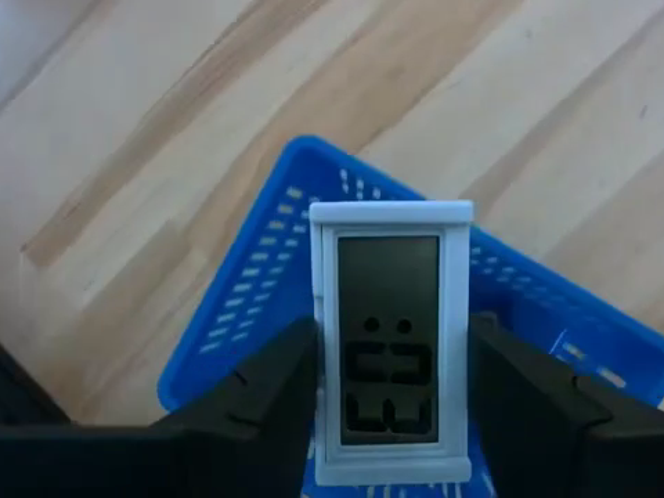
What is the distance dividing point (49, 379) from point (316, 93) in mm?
199

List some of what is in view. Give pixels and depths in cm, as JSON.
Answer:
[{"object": "blue tray", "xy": [251, 277], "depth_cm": 17.8}]

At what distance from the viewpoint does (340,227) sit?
0.099 m

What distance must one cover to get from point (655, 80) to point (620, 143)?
29mm

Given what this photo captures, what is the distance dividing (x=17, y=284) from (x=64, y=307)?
0.028m

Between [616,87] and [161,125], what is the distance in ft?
0.679

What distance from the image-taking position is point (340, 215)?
9.7cm

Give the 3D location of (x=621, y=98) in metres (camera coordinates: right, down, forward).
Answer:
(0.126, -0.065, 0.189)

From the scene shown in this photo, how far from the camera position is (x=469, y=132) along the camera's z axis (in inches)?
7.82

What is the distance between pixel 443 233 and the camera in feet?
0.316

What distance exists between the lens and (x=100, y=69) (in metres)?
0.219

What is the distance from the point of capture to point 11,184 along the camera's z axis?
230mm

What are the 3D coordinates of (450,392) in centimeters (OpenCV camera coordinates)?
(2.6, 3.2, 9.8)

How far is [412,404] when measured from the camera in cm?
9.9

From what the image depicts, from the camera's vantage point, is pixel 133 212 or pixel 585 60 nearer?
pixel 585 60

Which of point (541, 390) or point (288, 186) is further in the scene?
point (288, 186)

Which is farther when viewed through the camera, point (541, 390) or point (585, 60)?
point (585, 60)

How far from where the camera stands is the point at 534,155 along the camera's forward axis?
0.196m
